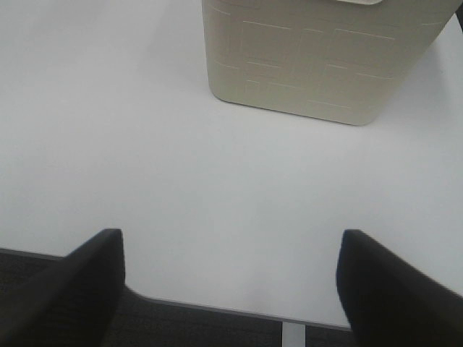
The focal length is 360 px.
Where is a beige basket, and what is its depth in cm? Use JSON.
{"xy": [319, 66], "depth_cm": 39.5}
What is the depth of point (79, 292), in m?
0.084
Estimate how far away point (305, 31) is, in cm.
36.0
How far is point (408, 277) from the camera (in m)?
0.087
